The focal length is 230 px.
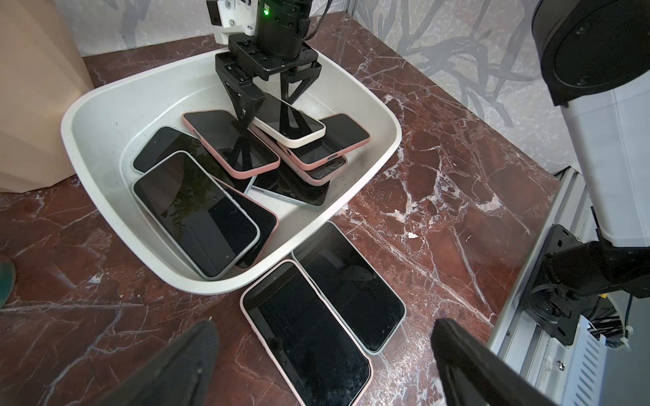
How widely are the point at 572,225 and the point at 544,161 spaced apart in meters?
0.20

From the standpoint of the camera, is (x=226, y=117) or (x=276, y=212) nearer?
(x=276, y=212)

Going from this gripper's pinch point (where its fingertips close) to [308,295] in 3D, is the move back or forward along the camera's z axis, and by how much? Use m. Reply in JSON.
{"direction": "forward", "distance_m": 0.167}

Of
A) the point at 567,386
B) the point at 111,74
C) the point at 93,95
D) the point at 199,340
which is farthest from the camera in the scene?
the point at 111,74

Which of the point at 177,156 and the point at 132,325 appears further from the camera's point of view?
the point at 177,156

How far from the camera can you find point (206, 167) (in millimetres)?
301

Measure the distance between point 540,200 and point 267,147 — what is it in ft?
1.74

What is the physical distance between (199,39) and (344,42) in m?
0.34

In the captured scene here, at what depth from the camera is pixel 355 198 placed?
1.170ft

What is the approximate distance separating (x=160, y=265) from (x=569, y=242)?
598mm

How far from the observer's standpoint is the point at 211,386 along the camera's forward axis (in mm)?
215

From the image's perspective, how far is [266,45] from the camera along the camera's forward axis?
26.5 centimetres

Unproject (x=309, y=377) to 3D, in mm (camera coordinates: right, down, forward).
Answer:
(-14, 163, 226)

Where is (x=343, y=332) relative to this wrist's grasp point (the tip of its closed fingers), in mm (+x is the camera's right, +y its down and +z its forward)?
(22, 85, 157)

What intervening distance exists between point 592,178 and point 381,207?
0.23m

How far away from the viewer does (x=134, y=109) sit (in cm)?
28.8

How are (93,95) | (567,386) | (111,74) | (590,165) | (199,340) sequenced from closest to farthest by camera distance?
(199,340) < (590,165) < (93,95) < (567,386) < (111,74)

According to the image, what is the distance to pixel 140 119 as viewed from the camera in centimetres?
30.0

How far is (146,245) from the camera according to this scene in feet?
0.62

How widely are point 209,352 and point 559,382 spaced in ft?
1.37

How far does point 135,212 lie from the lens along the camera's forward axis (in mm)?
251

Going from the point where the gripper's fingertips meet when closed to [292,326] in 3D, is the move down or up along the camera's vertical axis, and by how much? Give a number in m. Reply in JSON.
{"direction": "down", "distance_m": 0.074}

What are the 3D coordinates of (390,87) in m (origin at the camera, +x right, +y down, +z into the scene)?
(0.159, -0.251, 0.536)

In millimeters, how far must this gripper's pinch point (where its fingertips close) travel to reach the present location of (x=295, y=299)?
174

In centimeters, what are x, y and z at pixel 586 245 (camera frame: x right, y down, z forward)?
(36.9, 5.7, 31.9)

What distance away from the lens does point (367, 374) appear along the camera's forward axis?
0.24 metres
